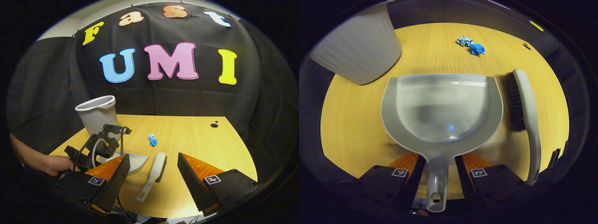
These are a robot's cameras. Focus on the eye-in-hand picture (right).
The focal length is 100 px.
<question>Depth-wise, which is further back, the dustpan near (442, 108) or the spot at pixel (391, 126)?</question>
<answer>dustpan near (442, 108)</answer>
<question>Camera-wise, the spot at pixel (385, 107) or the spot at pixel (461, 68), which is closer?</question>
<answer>spot at pixel (385, 107)</answer>
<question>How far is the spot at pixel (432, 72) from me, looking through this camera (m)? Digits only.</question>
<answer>0.196</answer>
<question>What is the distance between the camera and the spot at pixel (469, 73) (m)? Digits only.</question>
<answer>0.200</answer>
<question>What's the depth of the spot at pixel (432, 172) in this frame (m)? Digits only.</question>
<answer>0.094</answer>
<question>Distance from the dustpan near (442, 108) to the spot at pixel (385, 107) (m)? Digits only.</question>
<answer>0.094</answer>
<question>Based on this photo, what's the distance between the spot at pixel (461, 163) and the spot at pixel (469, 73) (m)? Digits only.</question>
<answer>0.193</answer>
